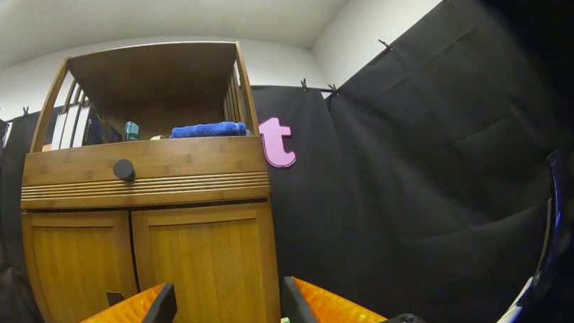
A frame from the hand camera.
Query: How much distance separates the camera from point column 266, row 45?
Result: roughly 7.7 ft
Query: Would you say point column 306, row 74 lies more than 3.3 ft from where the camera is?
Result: yes
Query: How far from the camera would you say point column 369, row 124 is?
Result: roughly 4.0 ft
